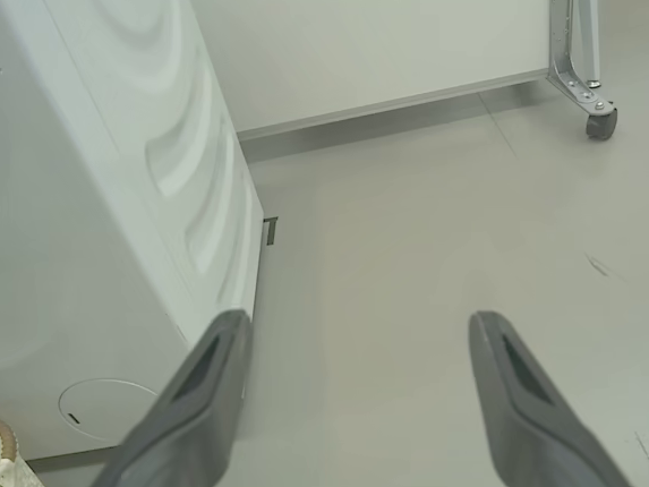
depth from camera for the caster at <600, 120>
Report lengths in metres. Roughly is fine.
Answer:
It's roughly 0.96 metres from the lens.
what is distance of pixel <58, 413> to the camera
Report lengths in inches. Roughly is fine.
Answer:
22 inches from the camera.
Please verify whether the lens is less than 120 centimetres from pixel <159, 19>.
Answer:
yes
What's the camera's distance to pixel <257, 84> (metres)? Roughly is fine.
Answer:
1.06 metres from the camera.
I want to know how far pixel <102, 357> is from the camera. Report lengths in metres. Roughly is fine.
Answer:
I'd say 0.53 metres.
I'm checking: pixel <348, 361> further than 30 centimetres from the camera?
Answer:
yes
